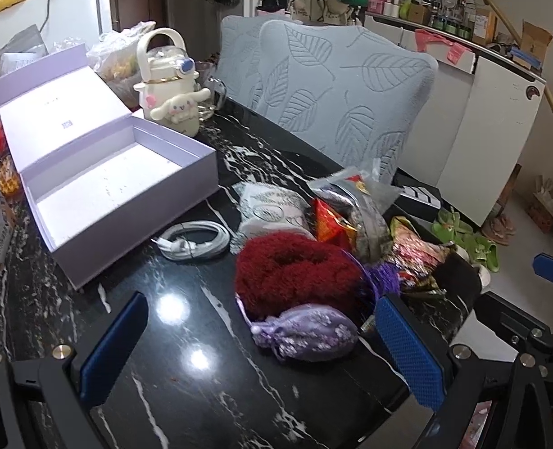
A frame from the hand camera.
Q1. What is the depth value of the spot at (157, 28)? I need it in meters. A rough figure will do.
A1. 2.84 meters.

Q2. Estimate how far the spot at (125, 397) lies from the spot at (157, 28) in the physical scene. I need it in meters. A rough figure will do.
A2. 4.18 meters.

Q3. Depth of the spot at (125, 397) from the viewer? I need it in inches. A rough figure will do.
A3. 6 inches.

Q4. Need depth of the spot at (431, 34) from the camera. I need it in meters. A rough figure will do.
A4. 1.00 meters.

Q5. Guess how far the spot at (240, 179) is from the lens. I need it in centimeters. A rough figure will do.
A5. 37 centimeters.

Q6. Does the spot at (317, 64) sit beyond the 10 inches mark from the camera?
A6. Yep.

